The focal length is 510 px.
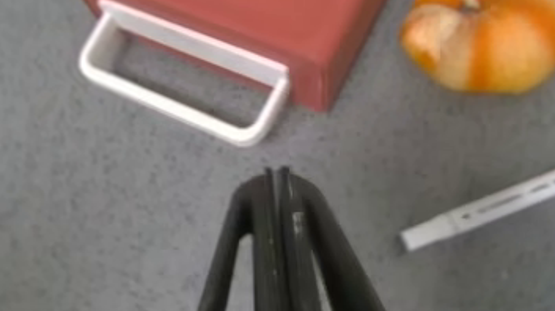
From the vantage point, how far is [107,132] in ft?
1.282

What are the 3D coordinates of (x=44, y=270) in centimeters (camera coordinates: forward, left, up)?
(35.8, 17.2, -8.5)

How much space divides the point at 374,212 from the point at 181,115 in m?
0.145

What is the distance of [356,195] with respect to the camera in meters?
0.354

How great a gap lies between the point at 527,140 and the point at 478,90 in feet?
0.154

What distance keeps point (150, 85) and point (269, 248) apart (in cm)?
32.4

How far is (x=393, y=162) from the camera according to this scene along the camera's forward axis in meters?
0.360

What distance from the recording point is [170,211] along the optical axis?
1.195 feet

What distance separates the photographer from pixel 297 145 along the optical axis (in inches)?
14.61

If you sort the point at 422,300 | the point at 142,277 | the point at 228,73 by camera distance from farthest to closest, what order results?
1. the point at 228,73
2. the point at 142,277
3. the point at 422,300

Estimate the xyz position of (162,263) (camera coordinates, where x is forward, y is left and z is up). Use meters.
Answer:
(0.351, 0.081, -0.076)

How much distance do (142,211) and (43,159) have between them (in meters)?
0.096

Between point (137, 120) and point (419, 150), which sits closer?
point (419, 150)

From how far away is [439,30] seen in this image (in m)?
0.360

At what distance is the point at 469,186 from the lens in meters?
0.349

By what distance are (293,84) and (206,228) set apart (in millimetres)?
116

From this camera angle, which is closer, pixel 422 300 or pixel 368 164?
pixel 422 300

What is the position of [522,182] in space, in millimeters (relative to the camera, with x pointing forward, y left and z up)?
(345, -159, -19)

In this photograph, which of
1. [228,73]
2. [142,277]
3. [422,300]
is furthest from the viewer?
[228,73]

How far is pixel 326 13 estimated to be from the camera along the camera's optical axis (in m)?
0.313

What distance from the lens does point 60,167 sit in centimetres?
38.5

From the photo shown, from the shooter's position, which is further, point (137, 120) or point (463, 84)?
point (137, 120)

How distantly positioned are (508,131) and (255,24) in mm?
185
